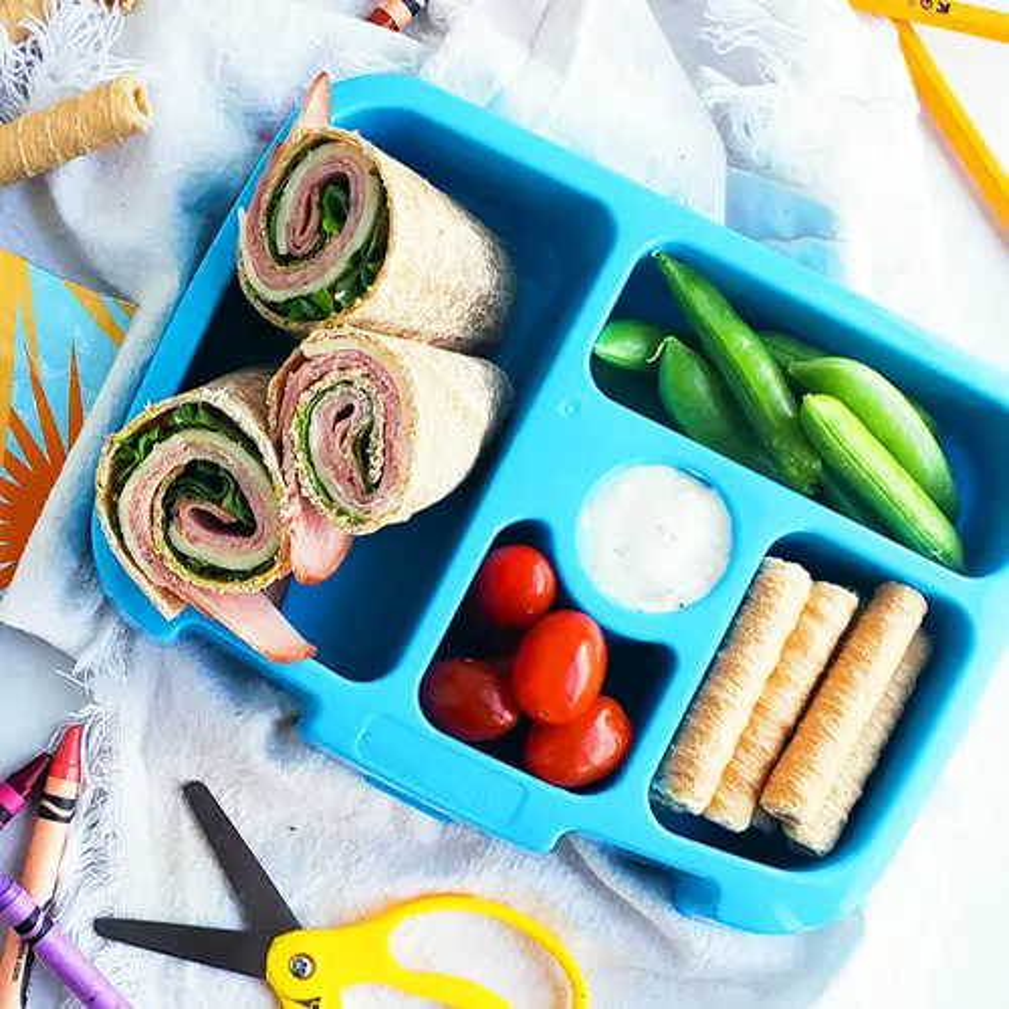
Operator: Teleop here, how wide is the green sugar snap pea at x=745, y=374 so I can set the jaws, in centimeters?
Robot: 1.4cm
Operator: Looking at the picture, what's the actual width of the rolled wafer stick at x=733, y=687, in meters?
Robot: 0.015m
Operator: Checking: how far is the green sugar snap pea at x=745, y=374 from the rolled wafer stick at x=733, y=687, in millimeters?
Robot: 86mm
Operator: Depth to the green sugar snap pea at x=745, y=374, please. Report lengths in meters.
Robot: 0.604m
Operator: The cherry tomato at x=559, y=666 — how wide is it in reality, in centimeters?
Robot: 2.4cm
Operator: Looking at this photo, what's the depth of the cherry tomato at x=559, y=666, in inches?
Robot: 23.1in
